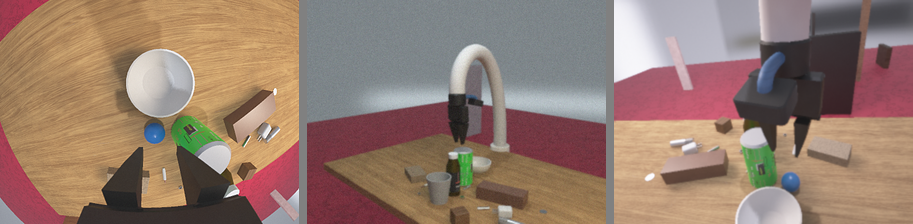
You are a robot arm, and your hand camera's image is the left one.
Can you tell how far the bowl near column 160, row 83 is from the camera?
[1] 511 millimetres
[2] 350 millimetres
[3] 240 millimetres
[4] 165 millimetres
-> 3
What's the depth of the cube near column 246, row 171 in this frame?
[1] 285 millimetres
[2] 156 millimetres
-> 1
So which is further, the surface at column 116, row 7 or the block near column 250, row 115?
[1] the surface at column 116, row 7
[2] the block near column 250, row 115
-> 2
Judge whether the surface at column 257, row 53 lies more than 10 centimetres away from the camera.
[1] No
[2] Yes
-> 2
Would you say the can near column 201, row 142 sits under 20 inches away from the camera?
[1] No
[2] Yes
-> 2
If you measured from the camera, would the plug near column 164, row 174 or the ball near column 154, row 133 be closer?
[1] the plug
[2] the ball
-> 2
